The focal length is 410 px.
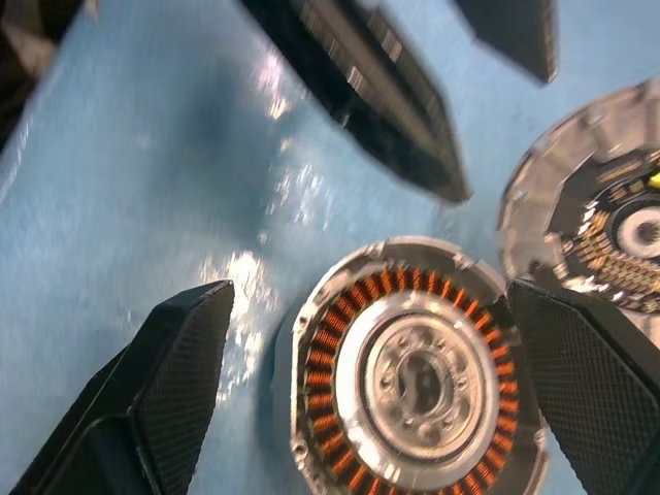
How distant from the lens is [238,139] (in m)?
0.18

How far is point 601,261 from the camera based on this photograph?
13.3cm

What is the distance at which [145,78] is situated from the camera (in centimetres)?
17.7

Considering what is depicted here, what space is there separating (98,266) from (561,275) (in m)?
0.16

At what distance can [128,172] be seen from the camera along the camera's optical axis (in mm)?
161

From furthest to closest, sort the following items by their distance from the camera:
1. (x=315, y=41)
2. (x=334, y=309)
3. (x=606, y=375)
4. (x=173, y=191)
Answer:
(x=173, y=191)
(x=334, y=309)
(x=315, y=41)
(x=606, y=375)

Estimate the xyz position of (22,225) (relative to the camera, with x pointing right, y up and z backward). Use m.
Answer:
(-0.108, 0.009, -0.141)

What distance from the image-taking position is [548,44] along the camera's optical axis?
11.9 cm

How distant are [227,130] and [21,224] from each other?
8.6cm

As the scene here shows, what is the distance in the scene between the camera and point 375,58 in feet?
0.30

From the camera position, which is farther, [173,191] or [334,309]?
[173,191]

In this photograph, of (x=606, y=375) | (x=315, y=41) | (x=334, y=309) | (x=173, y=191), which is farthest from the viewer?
(x=173, y=191)

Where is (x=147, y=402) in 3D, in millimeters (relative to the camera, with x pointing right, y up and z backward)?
(-27, -23, -60)

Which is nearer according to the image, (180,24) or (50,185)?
(50,185)

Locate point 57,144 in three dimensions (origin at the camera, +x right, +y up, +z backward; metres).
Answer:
(-0.104, 0.040, -0.154)

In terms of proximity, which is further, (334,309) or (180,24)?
(180,24)

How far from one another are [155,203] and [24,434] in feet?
0.29

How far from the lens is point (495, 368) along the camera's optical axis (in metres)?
0.13

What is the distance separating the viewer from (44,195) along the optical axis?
14.7 cm

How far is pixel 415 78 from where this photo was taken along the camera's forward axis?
0.299ft

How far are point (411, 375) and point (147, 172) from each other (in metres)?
0.13

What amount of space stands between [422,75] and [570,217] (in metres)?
0.08
